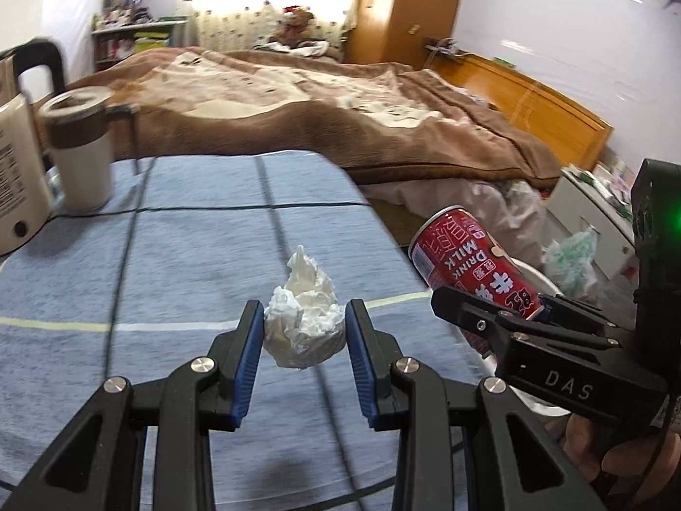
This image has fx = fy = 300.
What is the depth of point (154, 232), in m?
0.291
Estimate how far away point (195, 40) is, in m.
2.051
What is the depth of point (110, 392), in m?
0.056
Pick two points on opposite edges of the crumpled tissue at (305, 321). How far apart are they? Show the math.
True span ≈ 4.7 cm
Edges: (303, 369), (310, 257)
Span in pixels = √((310 - 303)² + (369 - 257)²) = 112 px
